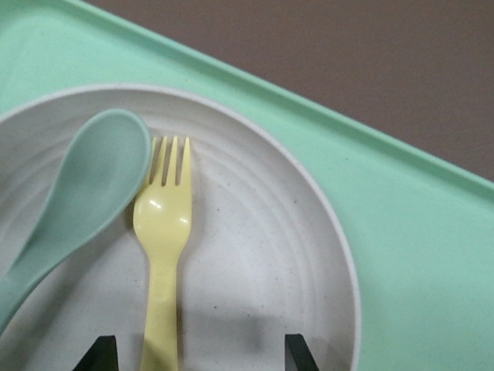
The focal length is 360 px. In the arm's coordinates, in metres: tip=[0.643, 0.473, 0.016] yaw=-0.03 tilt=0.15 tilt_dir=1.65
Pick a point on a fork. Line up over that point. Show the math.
Fork: at (162, 300)
Spot straight below the gripper: (202, 342)
Offset right in the picture ≈ -0.018 m
Offset up in the picture ≈ 0.022 m
Picture right, in the arm's axes = (cos(yaw), sin(yaw)) = (cos(-0.03), sin(-0.03)) = (1.000, -0.030)
Picture up, in the arm's axes = (-sin(yaw), cos(yaw)) = (0.030, 1.000)
Move = offset right * picture right + offset up * picture up = -0.018 * (1.000, -0.030) + 0.022 * (0.030, 1.000) = (-0.017, 0.023) m
Goal = tip + move = (0.643, 0.473) + (-0.017, 0.023) = (0.626, 0.496) m
Length of the move = sqrt((-0.017)^2 + 0.023^2) = 0.029 m
Lined up before the move (within 0.02 m)? 0.029 >= 0.02, so no
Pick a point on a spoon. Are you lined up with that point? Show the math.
Spoon: at (55, 244)
Spot straight below the gripper: (202, 342)
Offset right in the picture ≈ -0.059 m
Offset up in the picture ≈ 0.048 m
Picture right, in the arm's axes = (cos(yaw), sin(yaw)) = (cos(-0.03), sin(-0.03)) = (1.000, -0.030)
Picture up, in the arm's axes = (-sin(yaw), cos(yaw)) = (0.030, 1.000)
Move = offset right * picture right + offset up * picture up = -0.059 * (1.000, -0.030) + 0.048 * (0.030, 1.000) = (-0.058, 0.050) m
Goal = tip + move = (0.643, 0.473) + (-0.058, 0.050) = (0.585, 0.523) m
Length of the move = sqrt((-0.058)^2 + 0.050^2) = 0.077 m
Lined up (within 0.02 m)? 0.077 >= 0.02, so no
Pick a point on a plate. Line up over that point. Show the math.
Plate: at (279, 272)
Spot straight below the gripper: (202, 342)
Offset right in the picture ≈ 0.036 m
Offset up in the picture ≈ 0.033 m
Picture right, in the arm's axes = (cos(yaw), sin(yaw)) = (cos(-0.03), sin(-0.03)) = (1.000, -0.030)
Picture up, in the arm's axes = (-sin(yaw), cos(yaw)) = (0.030, 1.000)
Move = offset right * picture right + offset up * picture up = 0.036 * (1.000, -0.030) + 0.033 * (0.030, 1.000) = (0.037, 0.032) m
Goal = tip + move = (0.643, 0.473) + (0.037, 0.032) = (0.680, 0.505) m
Length of the move = sqrt(0.037^2 + 0.032^2) = 0.049 m
Lined up before the move (within 0.02 m)? 0.049 >= 0.02, so no
